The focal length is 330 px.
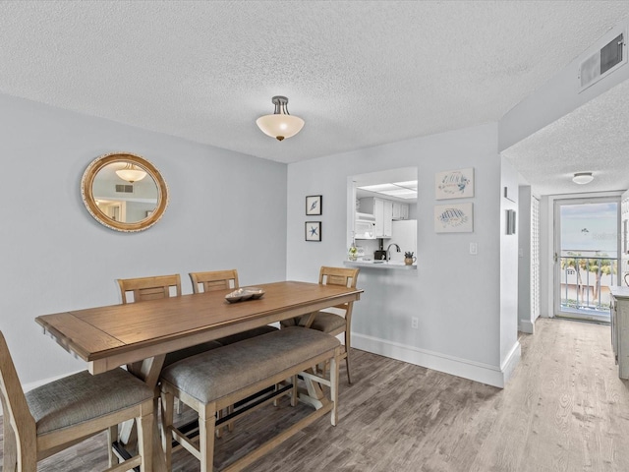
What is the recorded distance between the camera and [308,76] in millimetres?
2172

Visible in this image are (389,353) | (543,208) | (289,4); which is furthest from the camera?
(543,208)

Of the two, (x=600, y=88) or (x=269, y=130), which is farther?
(x=269, y=130)

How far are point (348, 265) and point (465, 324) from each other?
1428 millimetres

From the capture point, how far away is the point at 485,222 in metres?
3.02

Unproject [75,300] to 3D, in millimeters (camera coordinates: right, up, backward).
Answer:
(-2075, -558, -2832)

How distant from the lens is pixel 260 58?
6.42 feet

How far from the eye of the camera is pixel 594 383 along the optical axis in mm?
2996

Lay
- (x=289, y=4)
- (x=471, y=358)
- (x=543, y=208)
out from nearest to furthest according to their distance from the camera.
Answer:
(x=289, y=4) < (x=471, y=358) < (x=543, y=208)

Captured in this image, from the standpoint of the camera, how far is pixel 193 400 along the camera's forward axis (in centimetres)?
161

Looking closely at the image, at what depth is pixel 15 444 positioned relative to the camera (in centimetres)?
140

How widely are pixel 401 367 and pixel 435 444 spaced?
1.27 metres

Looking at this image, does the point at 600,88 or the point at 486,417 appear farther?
the point at 486,417

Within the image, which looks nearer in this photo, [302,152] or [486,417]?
[486,417]

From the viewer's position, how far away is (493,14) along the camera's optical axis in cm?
156

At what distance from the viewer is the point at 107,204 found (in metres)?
3.02

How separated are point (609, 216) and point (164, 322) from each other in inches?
244

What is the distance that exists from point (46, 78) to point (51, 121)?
0.59 m

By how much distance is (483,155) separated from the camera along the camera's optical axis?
9.93ft

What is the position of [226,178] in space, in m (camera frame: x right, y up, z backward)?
(-1.07, 0.70, -3.98)

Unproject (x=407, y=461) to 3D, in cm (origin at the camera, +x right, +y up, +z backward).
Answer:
(55, -134, -195)

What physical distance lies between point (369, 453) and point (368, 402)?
0.62 m

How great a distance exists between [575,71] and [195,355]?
280 cm
